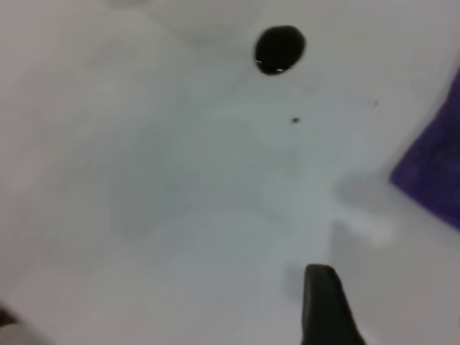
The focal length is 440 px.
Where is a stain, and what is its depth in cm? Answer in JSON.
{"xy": [279, 49], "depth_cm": 32.5}
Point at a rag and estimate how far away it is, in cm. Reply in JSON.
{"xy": [435, 176], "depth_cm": 29.1}
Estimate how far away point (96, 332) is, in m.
0.342
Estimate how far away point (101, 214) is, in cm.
35.0
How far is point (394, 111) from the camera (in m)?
0.303
